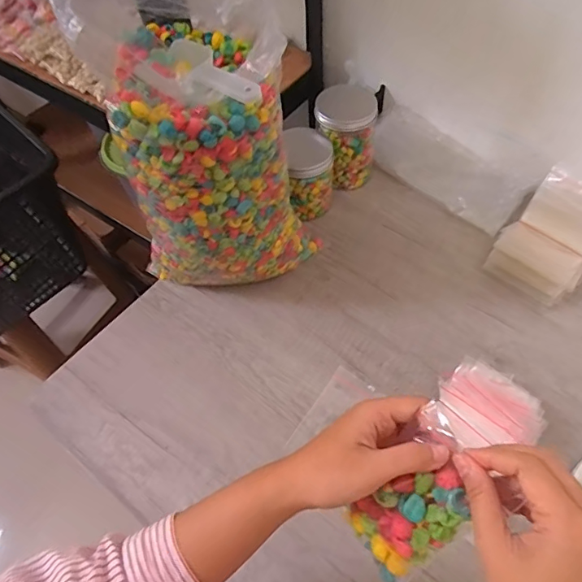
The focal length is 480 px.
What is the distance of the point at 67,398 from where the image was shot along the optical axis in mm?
570

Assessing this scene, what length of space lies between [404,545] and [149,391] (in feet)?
1.24

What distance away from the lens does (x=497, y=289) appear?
636 millimetres

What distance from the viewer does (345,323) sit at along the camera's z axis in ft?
2.06

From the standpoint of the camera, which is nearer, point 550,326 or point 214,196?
point 214,196

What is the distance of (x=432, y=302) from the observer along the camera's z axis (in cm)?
63.4

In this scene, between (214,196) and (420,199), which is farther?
(420,199)

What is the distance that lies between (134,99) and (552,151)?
56.9cm

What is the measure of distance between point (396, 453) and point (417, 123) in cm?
64.8

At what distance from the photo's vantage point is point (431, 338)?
1.982 ft

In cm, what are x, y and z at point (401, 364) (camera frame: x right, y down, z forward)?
(13.9, 9.2, 58.8)

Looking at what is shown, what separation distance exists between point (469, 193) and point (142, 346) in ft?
1.74

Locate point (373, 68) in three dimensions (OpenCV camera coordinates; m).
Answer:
(0.138, -0.371, 0.788)

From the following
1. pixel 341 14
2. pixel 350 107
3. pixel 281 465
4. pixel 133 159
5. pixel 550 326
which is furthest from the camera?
pixel 341 14

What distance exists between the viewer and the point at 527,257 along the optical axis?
621mm

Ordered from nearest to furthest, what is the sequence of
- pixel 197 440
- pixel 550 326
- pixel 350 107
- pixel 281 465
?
pixel 281 465
pixel 197 440
pixel 550 326
pixel 350 107

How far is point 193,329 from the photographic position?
0.64 meters

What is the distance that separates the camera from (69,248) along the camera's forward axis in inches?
39.13

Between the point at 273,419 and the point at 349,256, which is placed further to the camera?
the point at 349,256

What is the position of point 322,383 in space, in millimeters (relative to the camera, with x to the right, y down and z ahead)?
(39, 113, 581)

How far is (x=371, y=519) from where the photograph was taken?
1.032ft

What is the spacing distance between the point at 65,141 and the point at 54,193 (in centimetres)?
68.4

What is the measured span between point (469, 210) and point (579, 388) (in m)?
0.29
